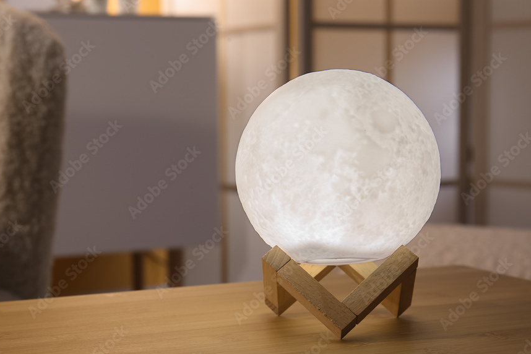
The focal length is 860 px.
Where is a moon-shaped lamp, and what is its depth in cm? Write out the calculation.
Pixel: (338, 171)
Opposite edges: (291, 80), (405, 307)
Apparent size = √((405 - 291)² + (307 - 80)²) = 254 px
Actual size ≈ 18.2 cm
Distance from the camera = focal length × actual size / apparent size = 860 × 18.2 / 254 = 61.6 cm
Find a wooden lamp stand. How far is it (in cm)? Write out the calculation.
Pixel: (324, 302)
Opposite edges: (265, 288), (412, 288)
Apparent size = 412 - 265 = 147 px
Actual size ≈ 10.9 cm
Distance from the camera = focal length × actual size / apparent size = 860 × 10.9 / 147 = 63.8 cm
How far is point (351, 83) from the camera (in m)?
0.623
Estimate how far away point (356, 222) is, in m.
0.611
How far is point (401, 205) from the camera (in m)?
0.615
